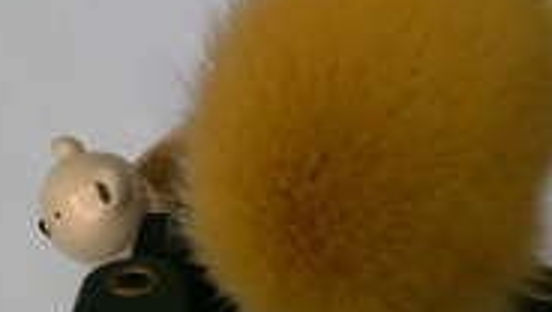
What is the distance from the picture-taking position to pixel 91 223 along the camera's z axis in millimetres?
150

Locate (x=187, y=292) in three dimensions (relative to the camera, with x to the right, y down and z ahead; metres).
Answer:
(-0.010, 0.016, 0.076)

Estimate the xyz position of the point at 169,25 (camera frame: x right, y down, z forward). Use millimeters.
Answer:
(-48, -59, 291)

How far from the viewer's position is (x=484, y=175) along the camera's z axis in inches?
2.32

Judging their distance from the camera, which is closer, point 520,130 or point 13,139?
point 520,130

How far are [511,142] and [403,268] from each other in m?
0.015

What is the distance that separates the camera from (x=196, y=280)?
0.080 m

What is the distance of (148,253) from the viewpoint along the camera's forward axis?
0.087m

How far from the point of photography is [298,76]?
0.197 ft

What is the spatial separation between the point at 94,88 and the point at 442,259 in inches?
9.74

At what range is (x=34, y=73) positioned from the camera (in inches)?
11.55

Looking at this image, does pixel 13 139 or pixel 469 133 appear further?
pixel 13 139

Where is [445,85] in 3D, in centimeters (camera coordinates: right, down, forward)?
(1.5, -0.6, 5.8)

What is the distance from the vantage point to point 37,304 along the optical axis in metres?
0.251

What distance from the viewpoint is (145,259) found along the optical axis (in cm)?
8.1

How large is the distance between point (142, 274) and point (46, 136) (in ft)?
0.718

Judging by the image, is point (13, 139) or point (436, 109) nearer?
point (436, 109)

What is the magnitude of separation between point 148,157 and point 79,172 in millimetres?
31

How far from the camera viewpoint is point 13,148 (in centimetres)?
28.0
